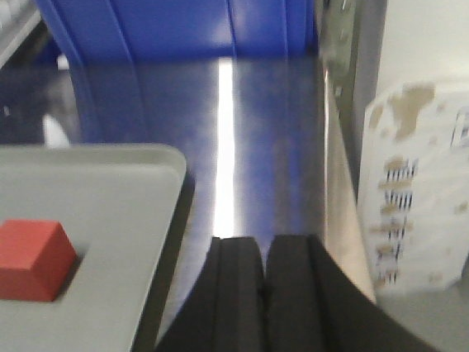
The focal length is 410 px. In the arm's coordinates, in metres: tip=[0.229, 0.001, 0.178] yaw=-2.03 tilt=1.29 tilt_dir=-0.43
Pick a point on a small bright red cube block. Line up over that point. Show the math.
Small bright red cube block: pixel (37, 253)
Where the gripper would land: (262, 255)
Error right in the image ≈ -0.134 m
Error up in the image ≈ 0.077 m
Image right, in the arm's axes = (cos(yaw), sin(yaw)) = (cos(-2.03), sin(-2.03)) = (-0.443, -0.896)
Image up, in the arm's axes = (-sin(yaw), cos(yaw)) = (0.896, -0.443)
Move = error right × image right + error up × image up = -0.134 × (-0.443, -0.896) + 0.077 × (0.896, -0.443) = (0.128, 0.086) m
Goal = tip + move = (0.229, 0.001) + (0.128, 0.086) = (0.357, 0.087) m
Distance to move = √(0.128² + 0.086²) = 0.154 m
Lined up before moving (within 0.02 m)? 0.154 ≥ 0.02, so no
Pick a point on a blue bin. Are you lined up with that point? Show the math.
Blue bin: pixel (105, 14)
Where the gripper would land: (262, 255)
Error right in the image ≈ -0.182 m
Error up in the image ≈ 0.402 m
Image right, in the arm's axes = (cos(yaw), sin(yaw)) = (cos(-2.03), sin(-2.03)) = (-0.443, -0.896)
Image up, in the arm's axes = (-sin(yaw), cos(yaw)) = (0.896, -0.443)
Move = error right × image right + error up × image up = -0.182 × (-0.443, -0.896) + 0.402 × (0.896, -0.443) = (0.441, -0.015) m
Goal = tip + move = (0.229, 0.001) + (0.441, -0.015) = (0.670, -0.014) m
Distance to move = √(0.441² + (-0.015)²) = 0.441 m
Lined up (within 0.02 m)? 0.441 ≥ 0.02, so no
